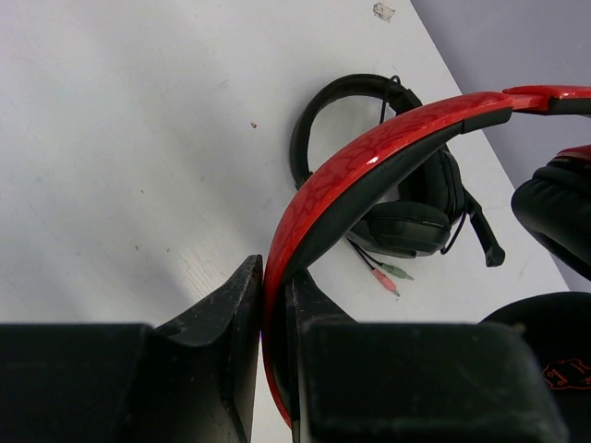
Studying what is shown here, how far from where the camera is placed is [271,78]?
1.201 ft

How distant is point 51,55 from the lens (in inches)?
11.43

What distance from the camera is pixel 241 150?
0.346 metres

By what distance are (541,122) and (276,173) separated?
13.22 inches

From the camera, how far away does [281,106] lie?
368mm

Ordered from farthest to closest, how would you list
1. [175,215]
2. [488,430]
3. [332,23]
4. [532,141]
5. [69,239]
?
[532,141] → [332,23] → [175,215] → [69,239] → [488,430]

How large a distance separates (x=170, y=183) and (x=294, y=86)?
0.164 metres

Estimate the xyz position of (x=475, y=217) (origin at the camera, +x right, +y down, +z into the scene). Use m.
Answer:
(0.185, -0.008, 0.358)

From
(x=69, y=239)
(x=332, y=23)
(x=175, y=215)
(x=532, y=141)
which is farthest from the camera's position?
(x=532, y=141)

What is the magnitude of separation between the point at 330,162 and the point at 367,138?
0.014 metres

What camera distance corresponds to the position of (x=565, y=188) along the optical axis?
124 millimetres

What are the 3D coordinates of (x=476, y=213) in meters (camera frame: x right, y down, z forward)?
(0.187, -0.011, 0.359)

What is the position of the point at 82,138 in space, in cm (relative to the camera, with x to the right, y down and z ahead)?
(-16.8, -7.0, 29.3)

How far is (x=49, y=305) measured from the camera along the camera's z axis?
0.272m

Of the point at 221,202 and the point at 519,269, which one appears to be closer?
the point at 221,202

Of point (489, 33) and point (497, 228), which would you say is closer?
point (489, 33)

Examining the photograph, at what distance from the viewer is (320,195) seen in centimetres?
11.2

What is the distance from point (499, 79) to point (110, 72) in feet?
1.433

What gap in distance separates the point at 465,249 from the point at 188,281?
0.335 meters

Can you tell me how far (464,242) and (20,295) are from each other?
0.455 meters

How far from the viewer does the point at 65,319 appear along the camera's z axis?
0.903 feet

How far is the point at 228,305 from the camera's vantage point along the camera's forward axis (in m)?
0.091
